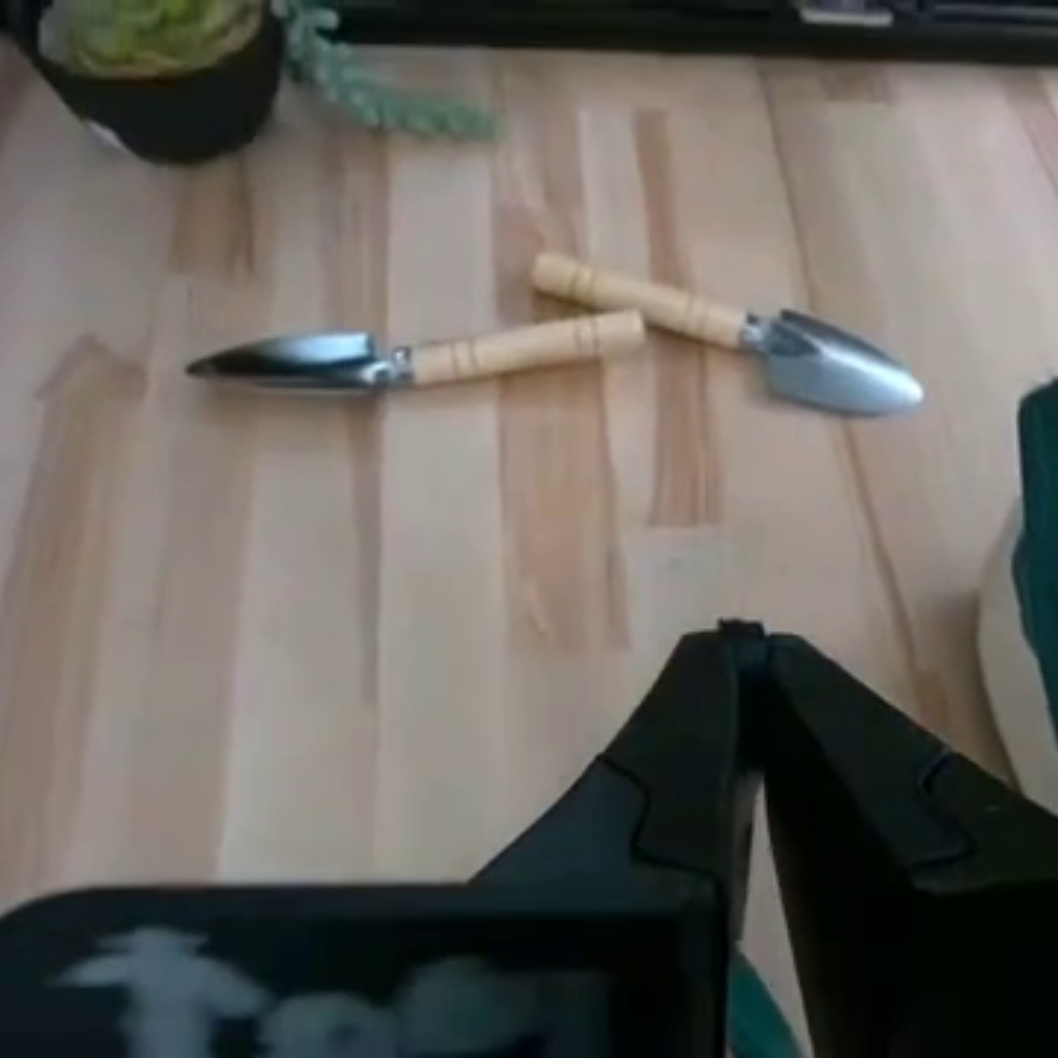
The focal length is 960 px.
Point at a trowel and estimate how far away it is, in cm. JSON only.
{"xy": [830, 371], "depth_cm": 40.0}
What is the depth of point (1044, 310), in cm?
44.4
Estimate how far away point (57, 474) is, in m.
0.34
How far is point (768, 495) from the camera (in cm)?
37.6
